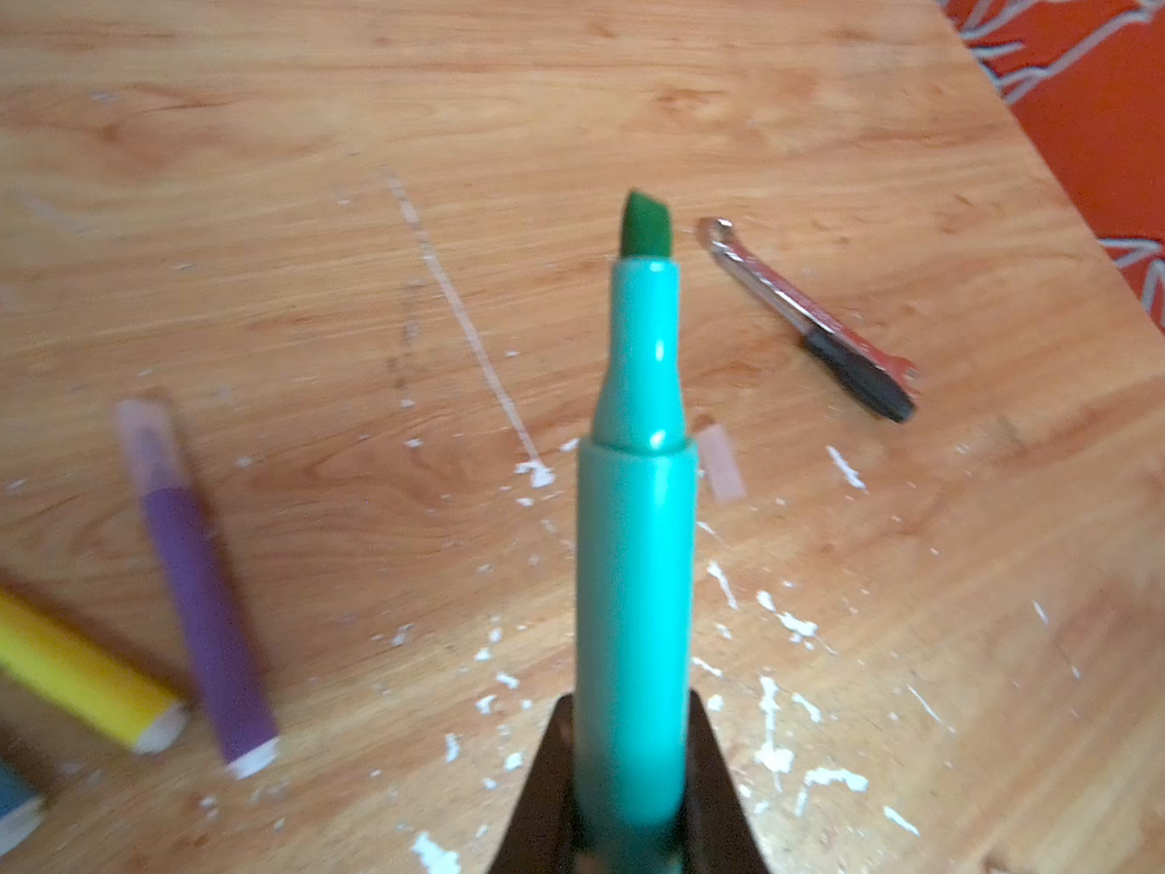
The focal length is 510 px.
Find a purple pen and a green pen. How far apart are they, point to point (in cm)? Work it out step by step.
Purple pen: pixel (198, 575), depth ≈ 18.0 cm
Green pen: pixel (633, 545), depth ≈ 5.7 cm
Offset across the image ≈ 15.6 cm
Depth offset = 18.0 − 5.7 = 12.3 cm
Straight-line distance = √(offset across the image² + depth offset²) = √(15.6² + 12.3²) = 19.9 cm
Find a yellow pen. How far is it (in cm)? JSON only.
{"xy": [33, 646], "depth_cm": 16.1}
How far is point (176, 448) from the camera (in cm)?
19.6
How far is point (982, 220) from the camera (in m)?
0.41
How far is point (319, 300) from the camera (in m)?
0.24
